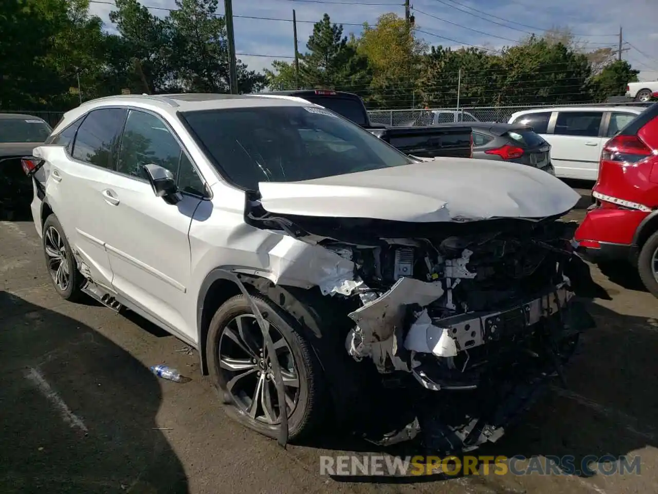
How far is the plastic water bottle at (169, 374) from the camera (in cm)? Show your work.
Edge pixels: (150, 367), (182, 379)
Physical size ≈ 24.4 cm
Size in pixels = √((182 - 150)² + (379 - 367)²) = 34 px
Focal length ≈ 530 px
Distance from the camera = focal length × physical size / size in pixels = 530 × 24.4 / 34 = 380.4 cm
